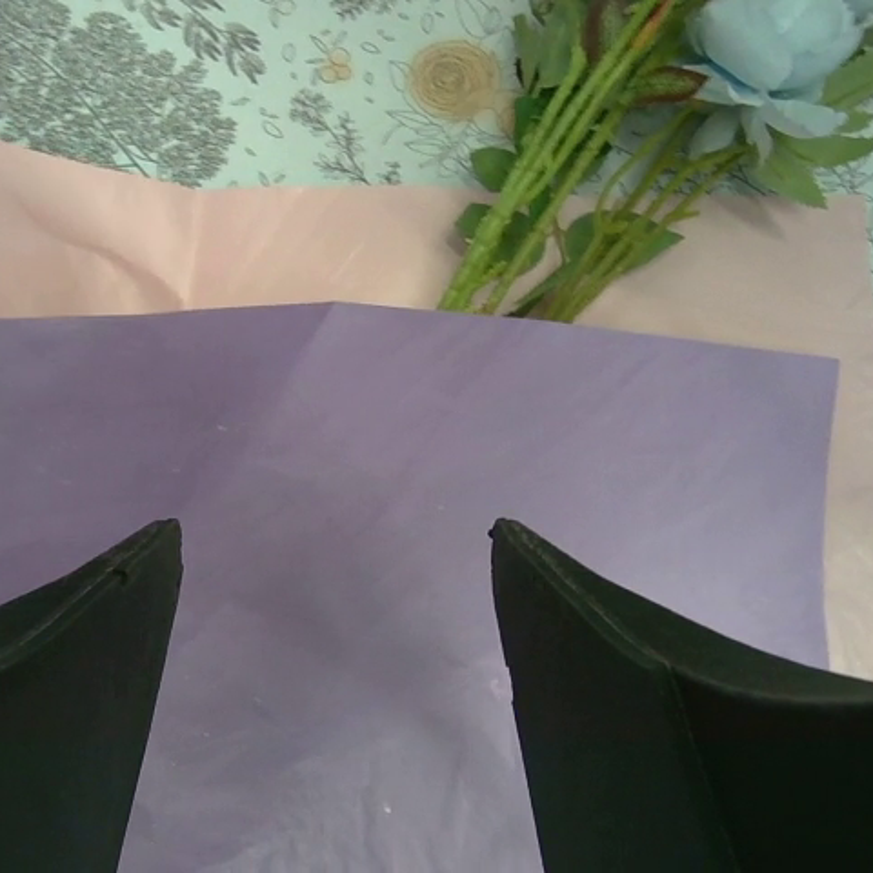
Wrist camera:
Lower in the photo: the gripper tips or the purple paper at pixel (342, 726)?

the purple paper at pixel (342, 726)

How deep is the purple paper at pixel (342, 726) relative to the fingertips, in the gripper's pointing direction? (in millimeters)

7 millimeters

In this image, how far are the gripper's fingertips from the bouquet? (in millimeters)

210 millimeters

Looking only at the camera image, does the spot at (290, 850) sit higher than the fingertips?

no

